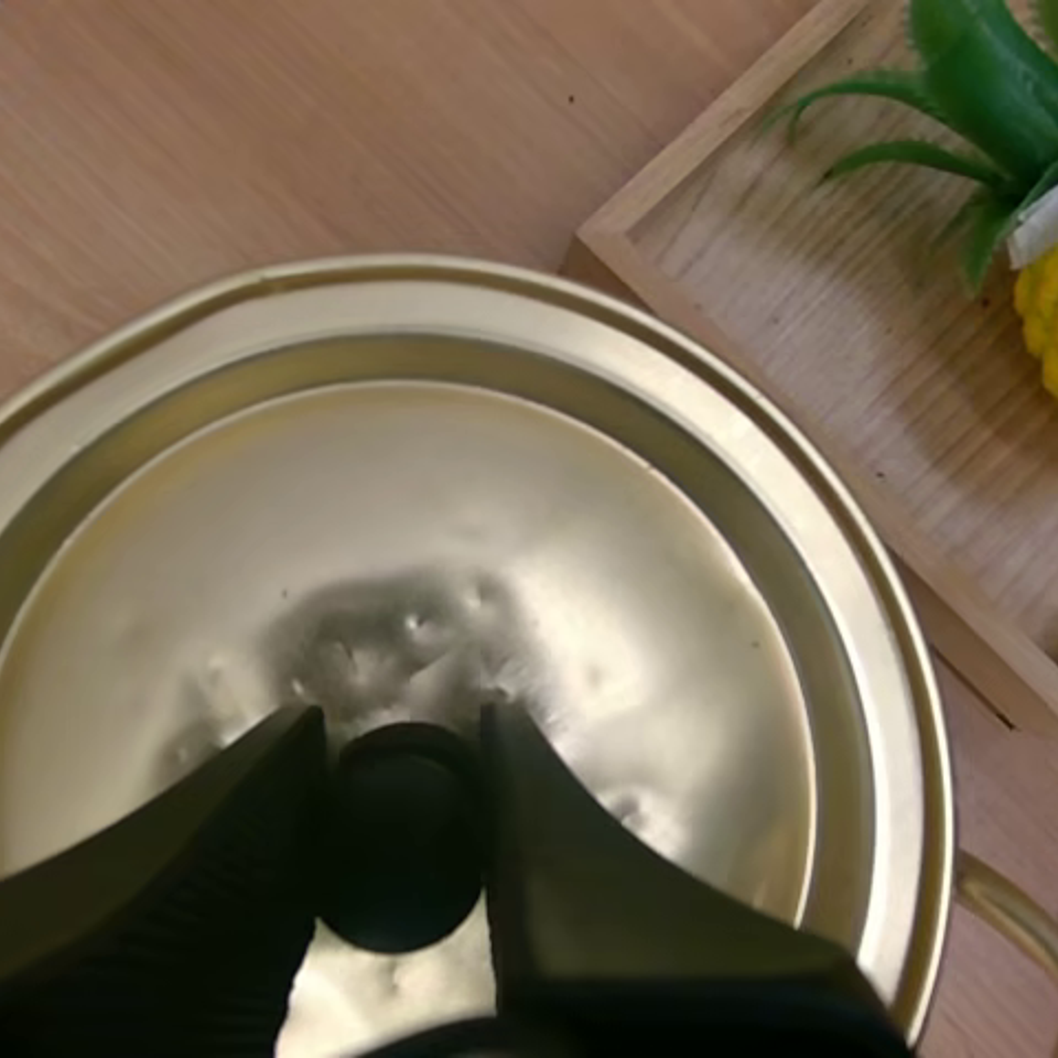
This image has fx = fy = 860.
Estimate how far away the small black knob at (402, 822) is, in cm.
11.6
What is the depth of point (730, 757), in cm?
14.2
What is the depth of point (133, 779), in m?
0.14
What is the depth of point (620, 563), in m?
0.14
